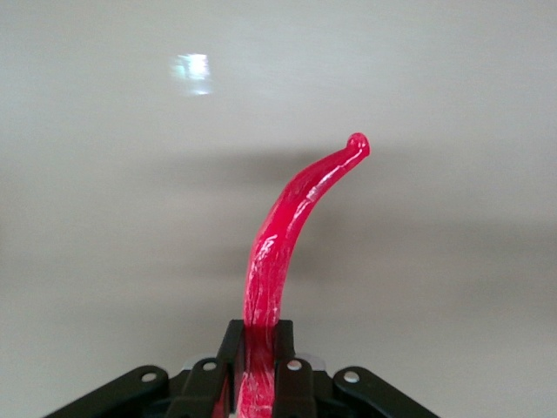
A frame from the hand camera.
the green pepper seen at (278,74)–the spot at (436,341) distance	Not in this picture
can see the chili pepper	Y
